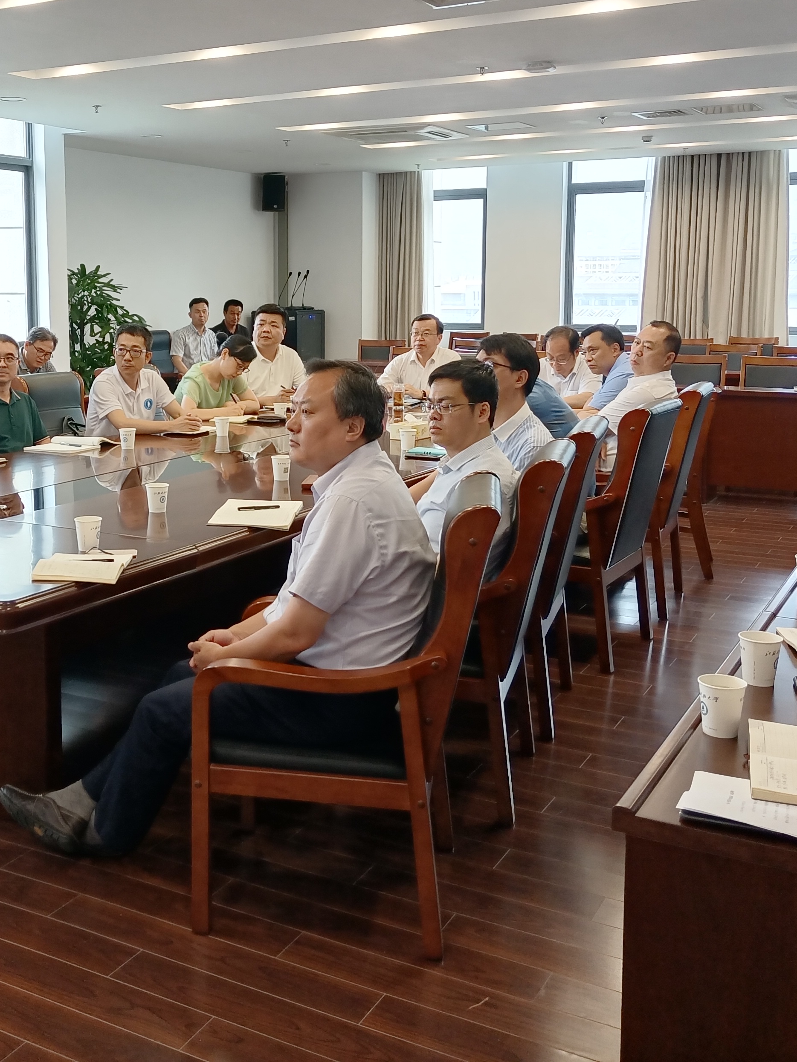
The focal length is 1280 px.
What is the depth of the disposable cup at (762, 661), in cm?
227.9
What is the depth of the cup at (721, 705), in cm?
197.9
